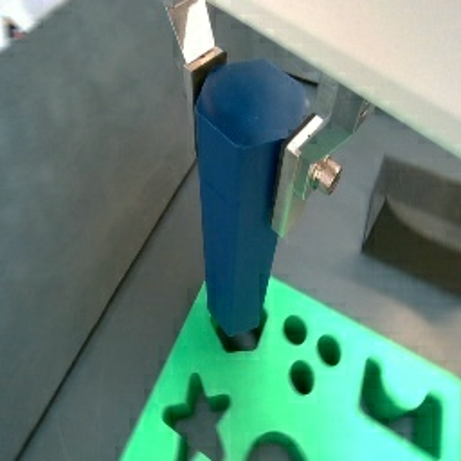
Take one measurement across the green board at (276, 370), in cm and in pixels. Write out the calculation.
True span ≈ 24.0 cm
Opposite edges: (162, 370), (442, 370)
Apparent span = 442 − 162 = 280 px
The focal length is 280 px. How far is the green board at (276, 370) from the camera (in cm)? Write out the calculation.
Distance from the camera = focal length × true span / apparent span = 280 × 24.0 / 280 = 24.0 cm
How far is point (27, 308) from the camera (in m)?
0.270
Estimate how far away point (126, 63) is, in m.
0.360
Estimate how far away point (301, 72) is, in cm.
51.1
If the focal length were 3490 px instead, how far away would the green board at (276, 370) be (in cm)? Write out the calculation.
Distance from the camera = focal length × true span / apparent span = 3490 × 24.0 / 280 = 299.1 cm
